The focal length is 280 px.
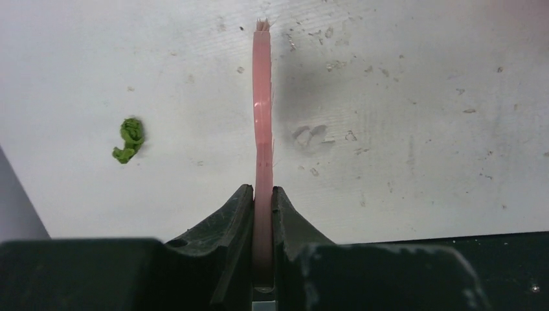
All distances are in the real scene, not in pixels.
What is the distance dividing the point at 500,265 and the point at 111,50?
0.536 m

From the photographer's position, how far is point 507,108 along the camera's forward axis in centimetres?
28.2

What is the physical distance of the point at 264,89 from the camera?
5.78 inches

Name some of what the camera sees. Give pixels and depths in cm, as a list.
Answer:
- thin pink hand brush (261,111): 14.6 cm
- green paper scrap (129,139): 33.8 cm

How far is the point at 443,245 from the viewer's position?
13.74 inches

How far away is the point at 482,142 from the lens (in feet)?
0.974

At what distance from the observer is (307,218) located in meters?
0.362

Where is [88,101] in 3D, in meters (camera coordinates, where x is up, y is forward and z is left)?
(0.072, 0.345, 0.229)

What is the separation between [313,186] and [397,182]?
98mm

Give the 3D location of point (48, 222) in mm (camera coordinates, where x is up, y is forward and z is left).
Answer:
(-99, 431, 350)

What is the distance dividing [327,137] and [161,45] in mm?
211

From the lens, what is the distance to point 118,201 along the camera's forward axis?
395 mm

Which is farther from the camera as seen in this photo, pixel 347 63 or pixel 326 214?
pixel 326 214

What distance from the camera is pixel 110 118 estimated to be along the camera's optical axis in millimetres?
350

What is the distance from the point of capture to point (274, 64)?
298 mm

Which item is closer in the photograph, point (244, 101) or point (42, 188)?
point (244, 101)

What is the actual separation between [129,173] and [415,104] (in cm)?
36.1

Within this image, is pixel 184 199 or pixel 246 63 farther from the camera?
pixel 184 199
